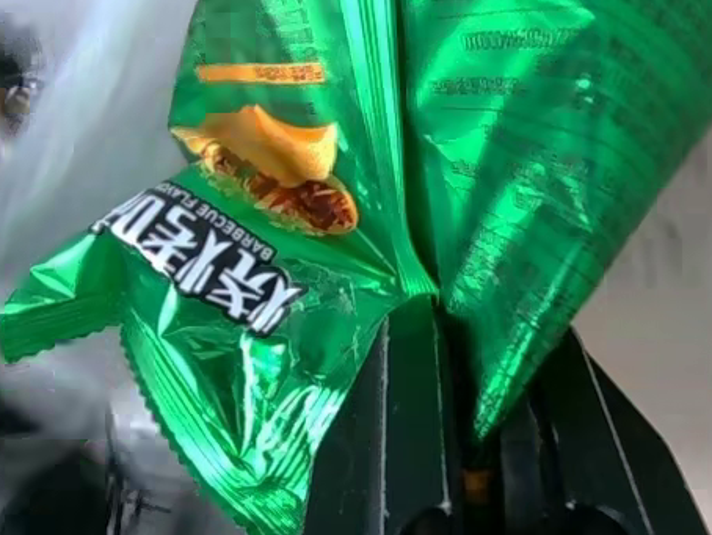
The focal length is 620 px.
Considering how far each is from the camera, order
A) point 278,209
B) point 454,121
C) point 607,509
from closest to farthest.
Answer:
1. point 607,509
2. point 454,121
3. point 278,209

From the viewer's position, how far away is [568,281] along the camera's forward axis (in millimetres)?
60

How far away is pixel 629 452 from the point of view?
0.199 feet

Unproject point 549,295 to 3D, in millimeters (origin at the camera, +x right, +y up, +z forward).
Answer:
(20, -3, 61)

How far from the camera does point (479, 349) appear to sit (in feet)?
0.23

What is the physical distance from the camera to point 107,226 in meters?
0.13

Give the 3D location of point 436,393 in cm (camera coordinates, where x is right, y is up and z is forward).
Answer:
(0.9, -1.3, 6.6)

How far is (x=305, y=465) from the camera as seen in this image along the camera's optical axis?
3.92 inches

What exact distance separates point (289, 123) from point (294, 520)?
72 mm

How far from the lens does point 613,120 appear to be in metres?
0.06

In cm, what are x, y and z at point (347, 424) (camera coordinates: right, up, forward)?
(-0.1, -1.7, 6.5)

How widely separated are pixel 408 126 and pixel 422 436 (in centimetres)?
5.2

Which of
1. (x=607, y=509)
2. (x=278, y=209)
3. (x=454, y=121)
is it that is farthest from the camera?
(x=278, y=209)

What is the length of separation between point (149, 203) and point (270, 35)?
1.76 inches

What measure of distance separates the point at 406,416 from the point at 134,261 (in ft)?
0.27

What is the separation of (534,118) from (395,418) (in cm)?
3.6

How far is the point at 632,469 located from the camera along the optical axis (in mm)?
60

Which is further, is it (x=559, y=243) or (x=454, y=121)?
(x=454, y=121)

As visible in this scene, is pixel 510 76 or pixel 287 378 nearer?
pixel 510 76

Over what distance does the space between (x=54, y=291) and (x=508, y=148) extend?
0.328 ft

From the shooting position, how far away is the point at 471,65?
0.08 metres

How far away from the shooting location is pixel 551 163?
2.51 inches

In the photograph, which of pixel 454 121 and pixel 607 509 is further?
pixel 454 121
